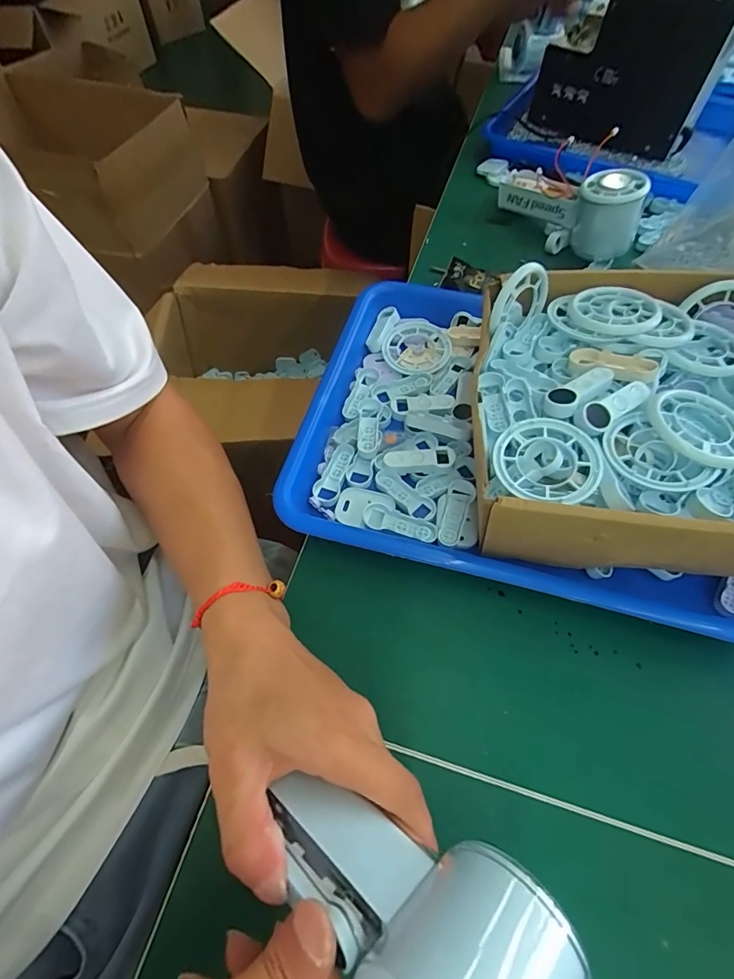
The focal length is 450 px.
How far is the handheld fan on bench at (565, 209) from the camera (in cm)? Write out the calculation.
Edge pixels: (476, 172), (650, 183)
Real span ≈ 18.2 cm
Span in the image = √((650 − 476)² + (183 − 172)²) = 174 px
Depth = focal length × real span ÷ span in the image = 450 × 18.2 ÷ 174 = 47.1 cm
